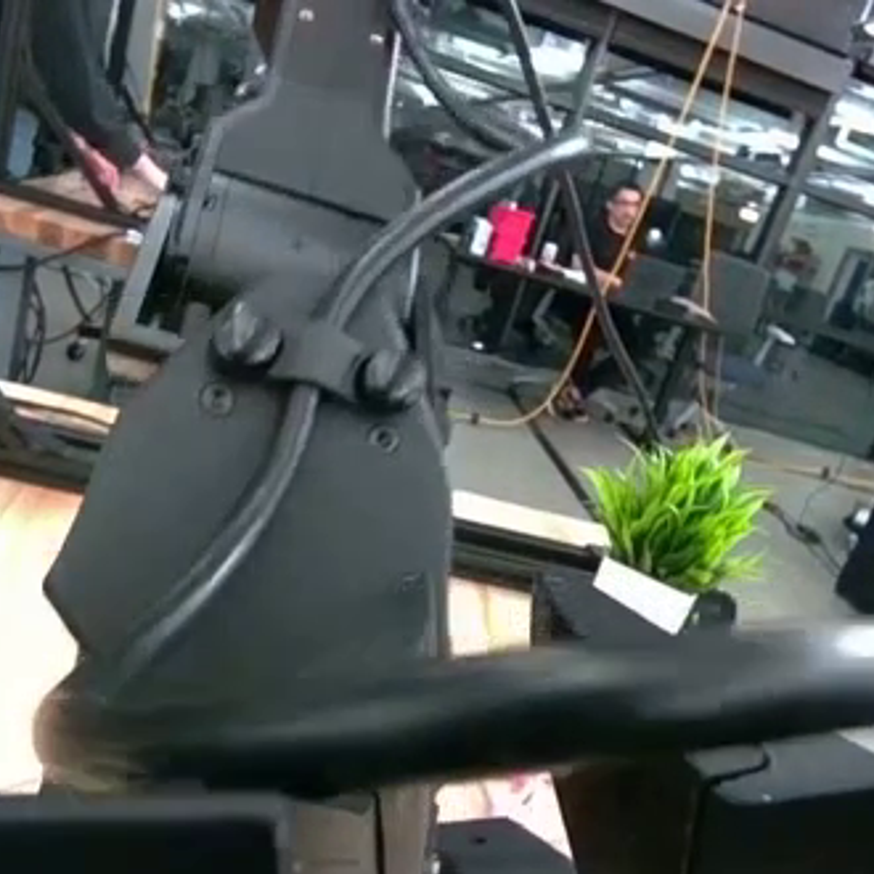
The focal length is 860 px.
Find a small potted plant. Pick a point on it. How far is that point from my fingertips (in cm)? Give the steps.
Where the fingertips would meet: at (511, 617), depth ≈ 10.9 cm
Small potted plant: at (679, 507), depth ≈ 58.2 cm
Forward = object depth - fingertip depth = 58.2 - 10.9 = 47.3 cm
Right of the fingertips ≈ 16.0 cm
Down from the fingertips ≈ 0.6 cm
Distance = sqrt(forward^2 + right^2 + down^2) = sqrt(47.3^2 + 16.0^2 + 0.6^2) = 49.9 cm
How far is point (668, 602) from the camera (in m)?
0.59
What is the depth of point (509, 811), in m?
0.44
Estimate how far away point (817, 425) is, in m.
5.13
